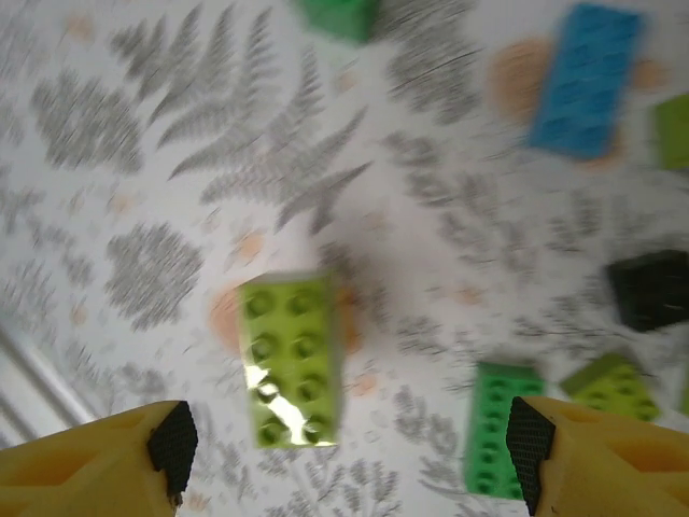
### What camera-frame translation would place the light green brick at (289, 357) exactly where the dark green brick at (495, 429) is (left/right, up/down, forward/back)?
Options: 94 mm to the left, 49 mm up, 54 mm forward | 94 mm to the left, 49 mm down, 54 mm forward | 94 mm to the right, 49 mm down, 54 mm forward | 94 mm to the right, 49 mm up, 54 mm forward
94 mm to the right, 49 mm down, 54 mm forward

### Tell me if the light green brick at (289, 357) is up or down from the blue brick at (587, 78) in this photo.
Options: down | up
down

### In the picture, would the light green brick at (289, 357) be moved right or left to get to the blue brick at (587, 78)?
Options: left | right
right

